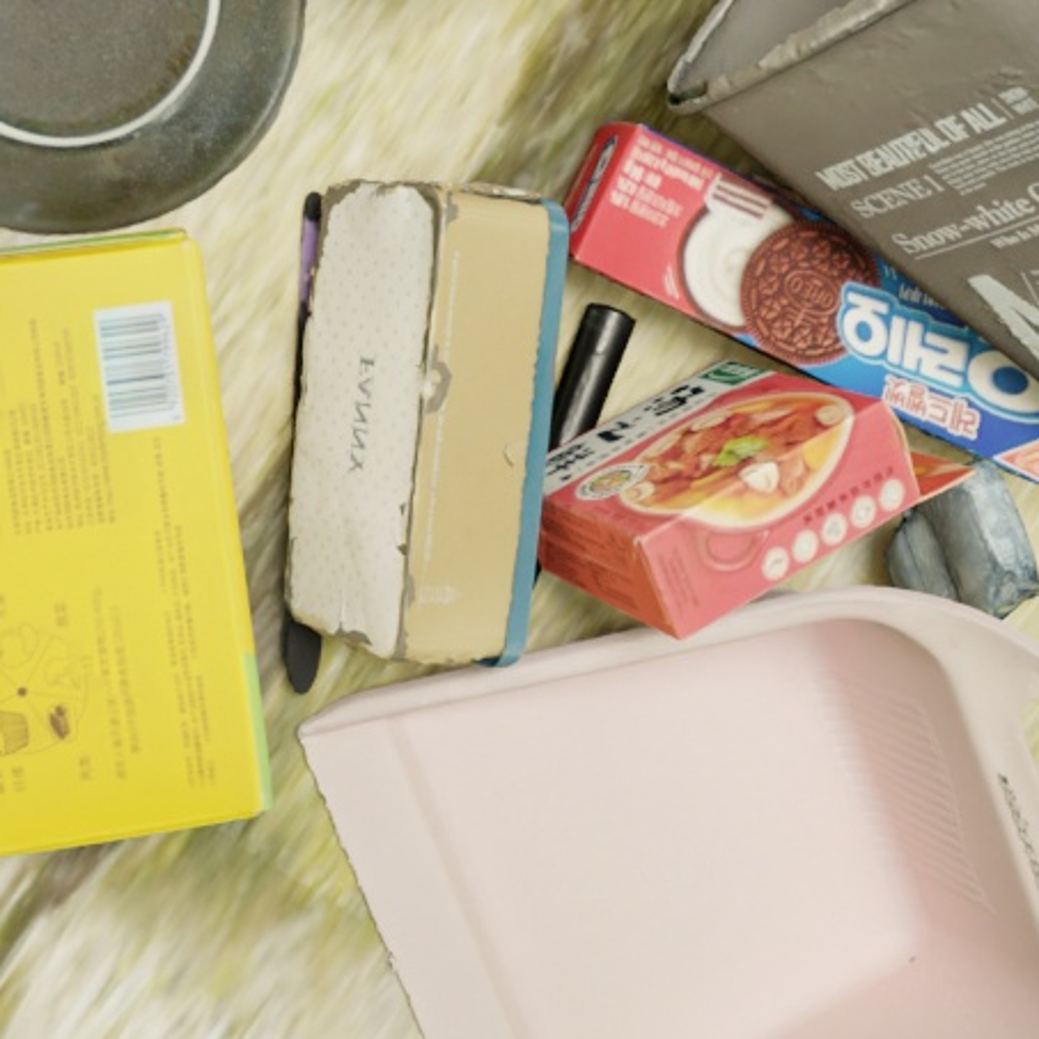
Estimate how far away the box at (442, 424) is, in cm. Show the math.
Opposite edges: (451, 185), (402, 662)
Actual span across the view ≈ 17.1 cm
Span in pixels = √((451 - 402)² + (662 - 185)²) = 480 px
Focal length ≈ 2100 px
Distance from the camera = focal length · actual span / span in pixels = 2100 · 17.1 / 480 = 74.8 cm
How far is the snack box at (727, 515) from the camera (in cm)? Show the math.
Opposite edges: (555, 576), (872, 399)
Actual span across the view ≈ 12.9 cm
Span in pixels = √((872 - 555)² + (576 - 399)²) = 363 px
Distance from the camera = focal length · actual span / span in pixels = 2100 · 12.9 / 363 = 74.6 cm
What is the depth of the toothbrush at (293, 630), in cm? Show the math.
Opposite edges: (305, 199), (299, 695)
Actual span across the view ≈ 18.6 cm
Span in pixels = √((305 - 299)² + (695 - 199)²) = 496 px
Distance from the camera = focal length · actual span / span in pixels = 2100 · 18.6 / 496 = 78.8 cm
